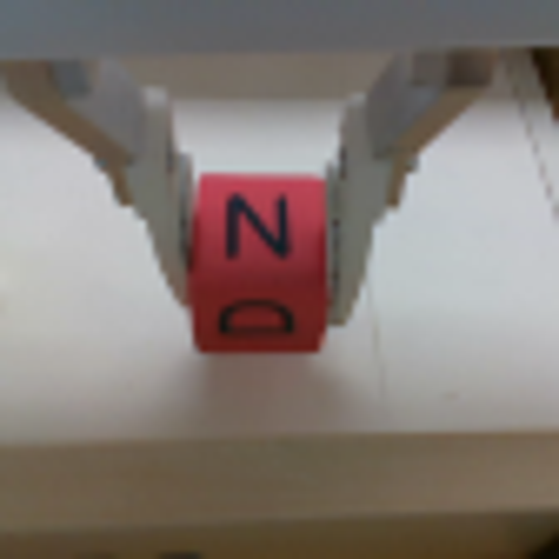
Camera-wise, point [442, 302] or point [256, 156], which is closer? Reply in plain English. It looks like point [442, 302] is nearer.
Work out how far point [3, 262] is from the camera's viewpoint. Reply in plain English. 23.8 cm or so.
distance from point [256, 156] to point [3, 262]? Reply in plain English. Straight line: 10.0 cm.
Compute the depth of point [69, 409] in camera coordinates. Reply in plain English. Approximately 20.9 cm.
How far away from the viewer does point [69, 256] sit? Reply in plain English. Roughly 24.1 cm.
